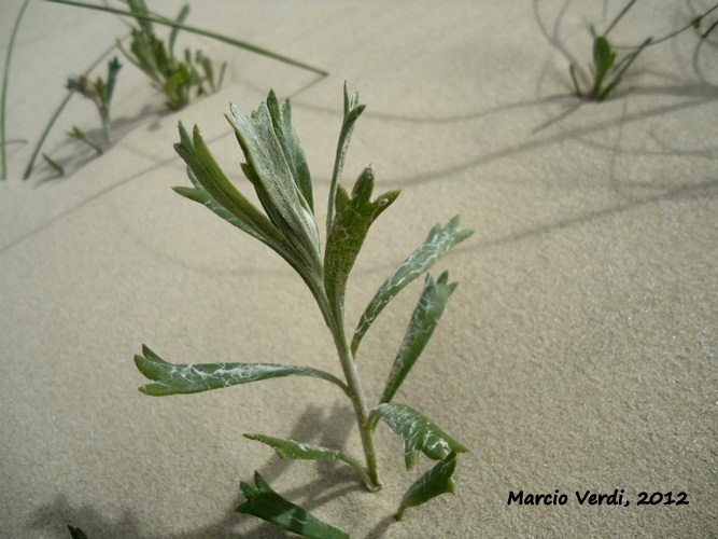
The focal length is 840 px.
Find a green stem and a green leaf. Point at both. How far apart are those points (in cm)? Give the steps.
Green stem: at (352, 390), depth ≈ 18.9 cm
Green leaf: at (212, 375), depth ≈ 17.6 cm
Gap across the image ≈ 3.0 cm
Depth gap = 18.9 - 17.6 = 1.3 cm
Straight-line distance = √(gap across the image² + depth gap²) = √(3.0² + 1.3²) = 3.3 cm
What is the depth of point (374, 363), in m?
0.228
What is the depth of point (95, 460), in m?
0.212
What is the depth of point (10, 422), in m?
0.225
